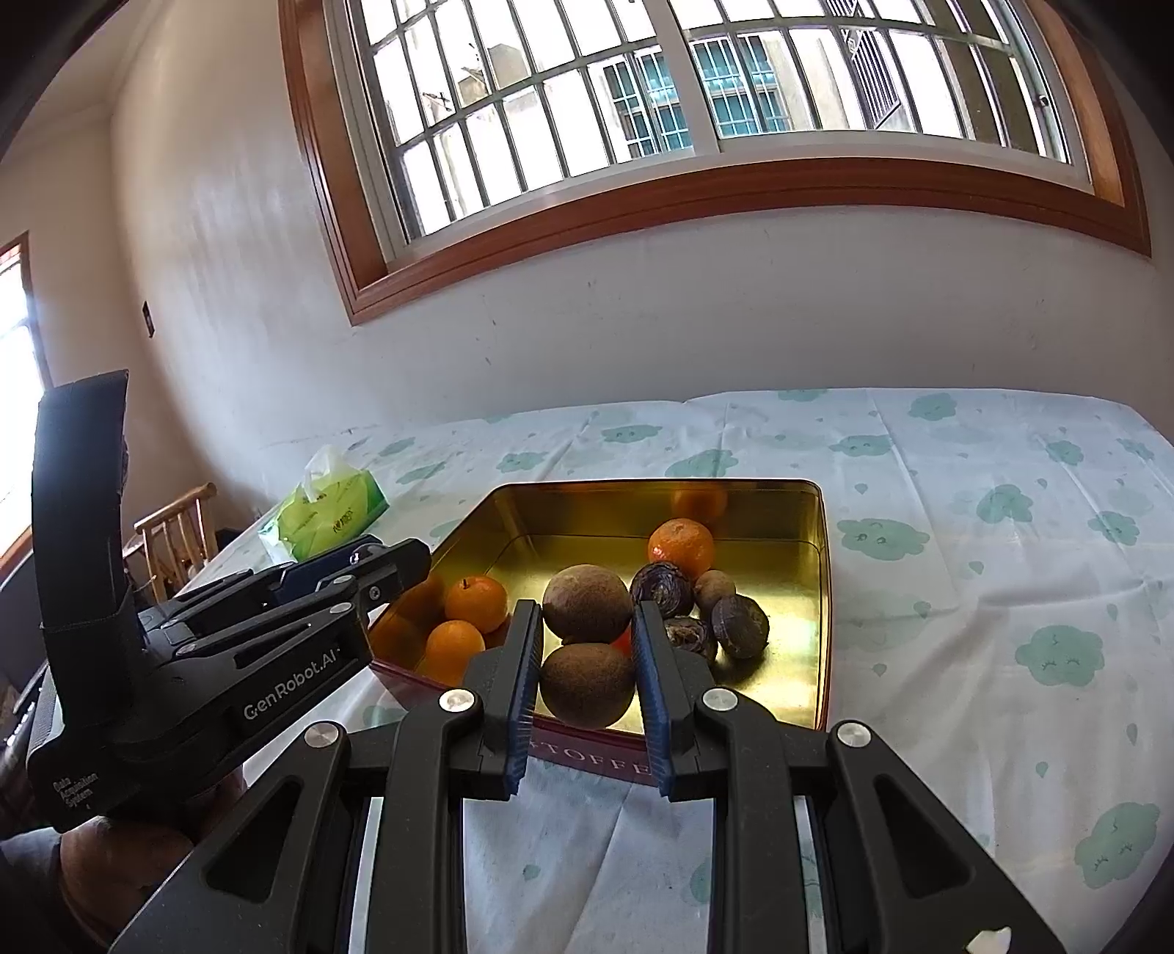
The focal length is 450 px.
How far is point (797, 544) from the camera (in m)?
0.268
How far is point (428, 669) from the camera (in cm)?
23.4
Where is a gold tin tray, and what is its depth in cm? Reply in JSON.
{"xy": [527, 531], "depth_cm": 35.8}
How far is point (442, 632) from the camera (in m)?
0.244
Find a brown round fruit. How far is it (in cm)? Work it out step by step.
Pixel: (585, 601)
Edge pixels: (542, 603), (631, 603)
Size in the image = 631 − 542 = 89 px
Physical size ≈ 2.4 cm
Distance from the camera = focal length × physical size ÷ size in the image = 450 × 2.4 ÷ 89 = 12.1 cm
